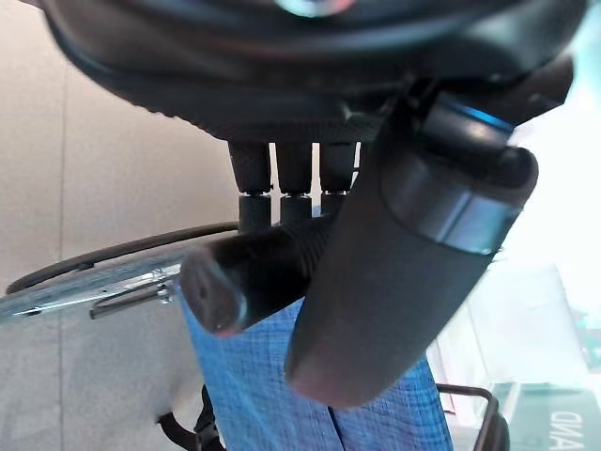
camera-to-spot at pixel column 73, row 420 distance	565 mm
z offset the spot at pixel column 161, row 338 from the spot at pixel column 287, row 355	636 mm
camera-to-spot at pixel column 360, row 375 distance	74 mm
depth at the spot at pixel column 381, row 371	72 mm
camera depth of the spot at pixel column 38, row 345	555 mm
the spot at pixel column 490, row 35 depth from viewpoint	43 mm
